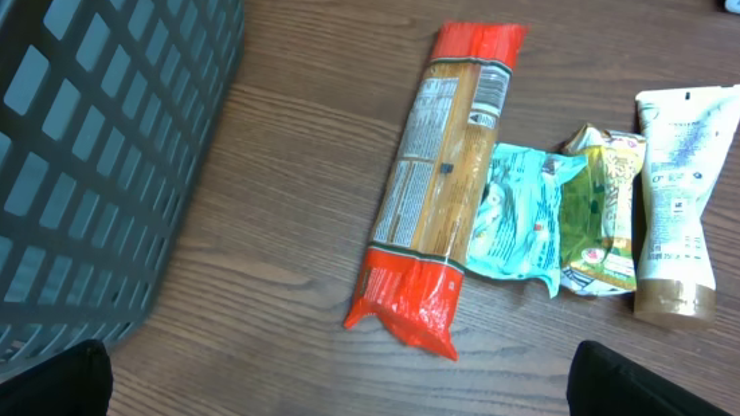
Question: If a level laser beam moves downward across the image from its top, which of the teal packet at (513, 246) or the white tube at (689, 116) does it cross first? Return JSON.
Answer: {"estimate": "the white tube"}

Question: Measuring distance in pixels from the image's bottom edge, which of the teal packet at (513, 246) or the white tube at (689, 116) is farther? Return JSON.
Answer: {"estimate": "the white tube"}

Question: If this photo were mirrored horizontally, on which side of the gripper would the white tube at (689, 116) appear, left or right? Return JSON.
Answer: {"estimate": "left"}

Question: To centre the teal packet at (513, 246) by trimming the frame, which side should I trim, right or left? Return JSON.
Answer: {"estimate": "left"}

Question: Pulling the teal packet at (513, 246) to centre it in the picture: is the leading edge its right or left side? Return JSON.
Answer: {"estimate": "left"}

Question: A bar sliding in from the left side of the image would reach which one last, the long orange-red package at (408, 279) or the white tube at (689, 116)? Return JSON.
Answer: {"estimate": "the white tube"}

